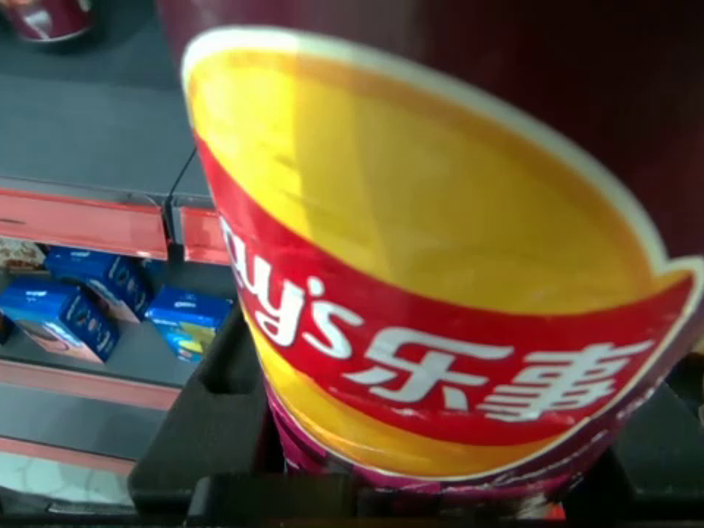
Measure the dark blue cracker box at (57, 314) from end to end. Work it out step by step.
True span ≈ 15.4 cm
Endpoints: (18, 279), (105, 357)
Apparent span = √((105 - 18)² + (357 - 279)²) = 117 px
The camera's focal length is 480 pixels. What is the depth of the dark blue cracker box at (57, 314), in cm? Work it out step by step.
Distance = focal length · true span / apparent span = 480 · 15.4 / 117 = 63.2 cm
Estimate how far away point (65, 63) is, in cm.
45.5
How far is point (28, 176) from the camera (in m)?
0.374
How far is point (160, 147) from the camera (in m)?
0.391
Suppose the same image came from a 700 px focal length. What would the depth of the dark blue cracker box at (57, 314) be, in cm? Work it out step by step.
Distance = focal length · true span / apparent span = 700 · 15.4 / 117 = 92.1 cm
